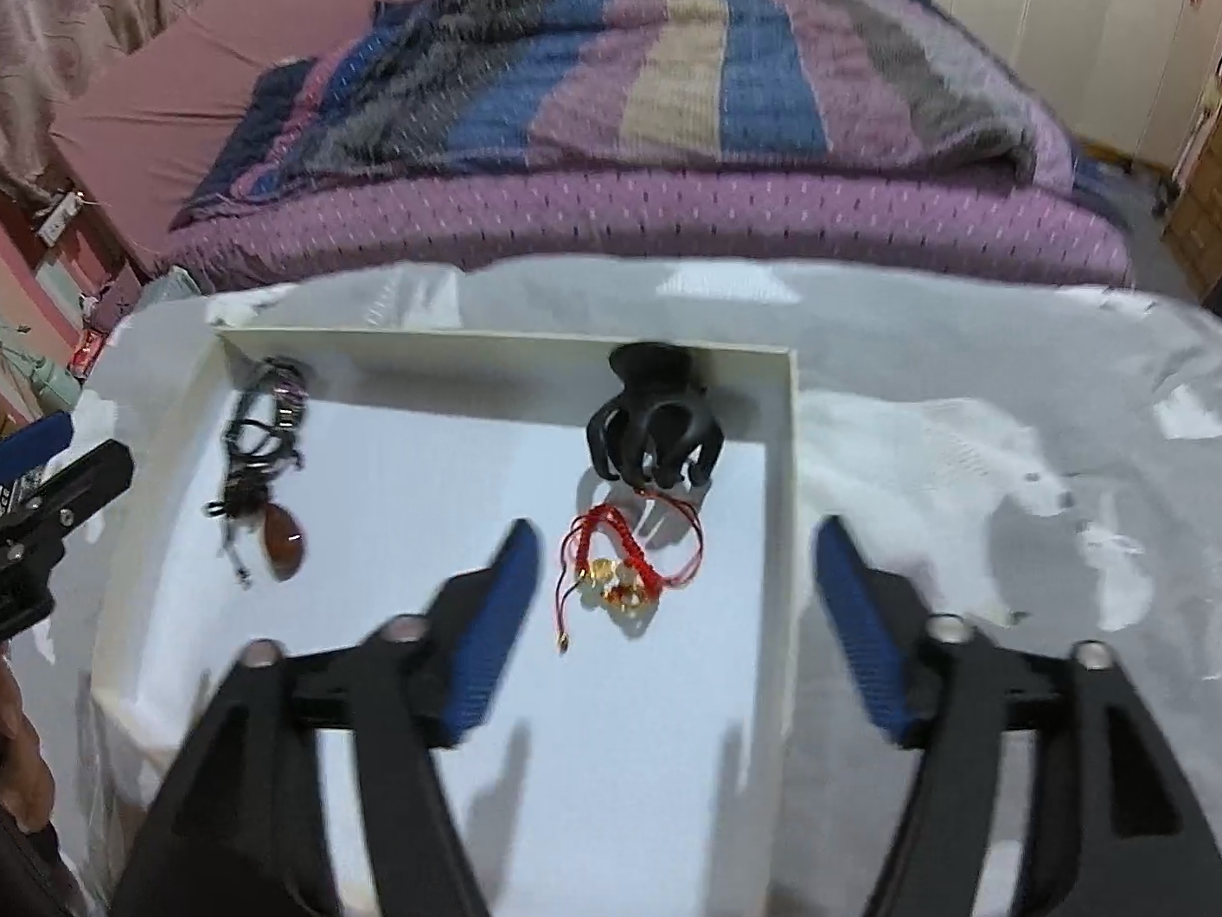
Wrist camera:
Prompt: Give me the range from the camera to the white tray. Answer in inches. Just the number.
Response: 5.6

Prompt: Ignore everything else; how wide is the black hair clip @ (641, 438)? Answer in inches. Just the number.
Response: 1.8

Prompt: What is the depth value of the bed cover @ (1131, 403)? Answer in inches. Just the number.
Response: 8.3

